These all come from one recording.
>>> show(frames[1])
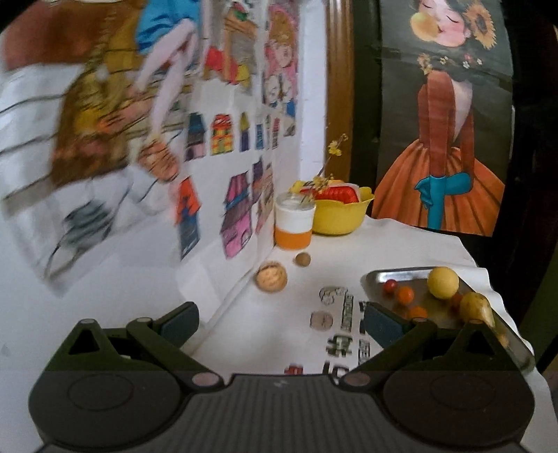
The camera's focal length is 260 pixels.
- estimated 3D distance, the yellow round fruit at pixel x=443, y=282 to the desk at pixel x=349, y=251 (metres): 0.229
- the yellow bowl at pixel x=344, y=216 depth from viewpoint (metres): 0.570
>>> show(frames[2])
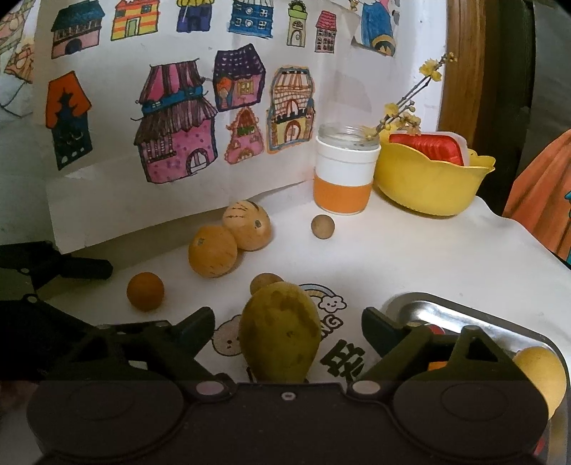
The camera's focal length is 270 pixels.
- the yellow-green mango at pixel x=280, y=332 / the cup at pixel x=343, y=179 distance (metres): 0.227
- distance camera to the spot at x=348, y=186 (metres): 0.319
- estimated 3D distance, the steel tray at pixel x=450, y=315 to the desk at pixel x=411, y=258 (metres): 0.095
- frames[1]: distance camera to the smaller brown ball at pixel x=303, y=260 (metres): 0.483
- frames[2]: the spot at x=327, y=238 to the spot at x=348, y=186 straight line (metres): 0.074
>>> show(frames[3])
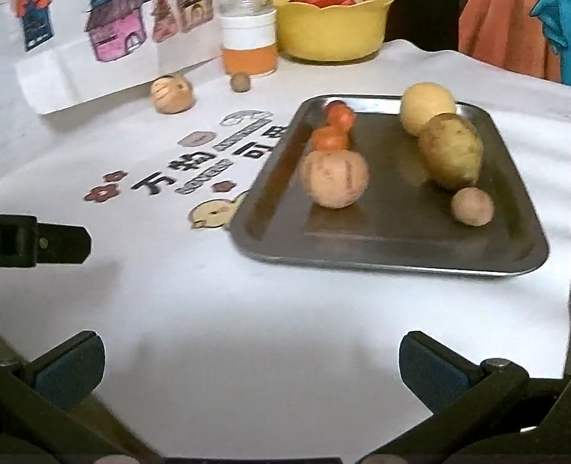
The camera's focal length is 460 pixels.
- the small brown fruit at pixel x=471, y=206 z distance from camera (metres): 0.288
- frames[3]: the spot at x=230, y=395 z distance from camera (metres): 0.204
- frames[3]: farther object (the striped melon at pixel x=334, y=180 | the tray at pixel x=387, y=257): striped melon
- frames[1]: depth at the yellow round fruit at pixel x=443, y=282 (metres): 0.365
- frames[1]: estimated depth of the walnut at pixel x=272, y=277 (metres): 0.389
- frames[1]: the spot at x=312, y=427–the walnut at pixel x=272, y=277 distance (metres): 0.349
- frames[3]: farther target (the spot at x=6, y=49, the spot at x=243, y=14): spot at x=243, y=14
